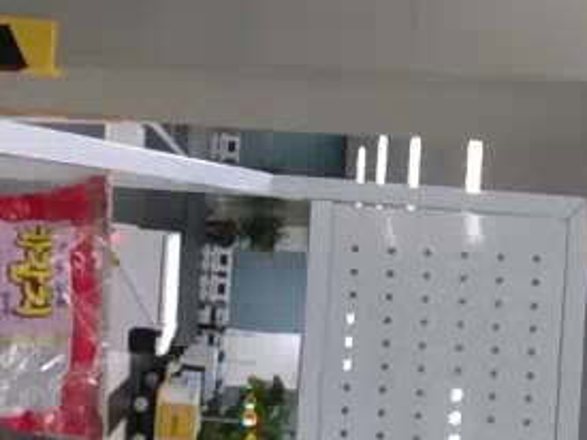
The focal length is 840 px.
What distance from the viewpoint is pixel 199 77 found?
168.3 centimetres

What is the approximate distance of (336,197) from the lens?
23.30 inches

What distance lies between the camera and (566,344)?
599 mm

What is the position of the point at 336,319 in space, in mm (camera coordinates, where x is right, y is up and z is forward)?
(28, -69, 589)

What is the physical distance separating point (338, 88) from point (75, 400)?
130.6 centimetres

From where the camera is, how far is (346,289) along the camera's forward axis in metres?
0.590

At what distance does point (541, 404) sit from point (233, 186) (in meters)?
0.261

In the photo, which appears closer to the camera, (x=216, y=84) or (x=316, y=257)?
(x=316, y=257)

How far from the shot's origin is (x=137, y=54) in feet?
5.274

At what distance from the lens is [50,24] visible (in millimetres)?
1596

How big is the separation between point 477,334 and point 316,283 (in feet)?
0.380

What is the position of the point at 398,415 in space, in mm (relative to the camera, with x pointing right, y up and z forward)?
(71, -135, 590)

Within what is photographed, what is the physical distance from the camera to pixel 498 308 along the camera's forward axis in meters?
0.596

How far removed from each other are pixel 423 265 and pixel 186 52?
111.7cm

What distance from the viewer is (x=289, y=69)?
5.326ft

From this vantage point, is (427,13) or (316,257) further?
(427,13)

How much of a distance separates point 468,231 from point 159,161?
0.232 meters

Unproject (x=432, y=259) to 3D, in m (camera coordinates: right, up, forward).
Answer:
(0.094, -0.027, 0.594)

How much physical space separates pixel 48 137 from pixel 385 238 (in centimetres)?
26.8

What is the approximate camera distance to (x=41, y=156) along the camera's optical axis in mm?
403

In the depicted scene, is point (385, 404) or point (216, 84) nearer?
point (385, 404)
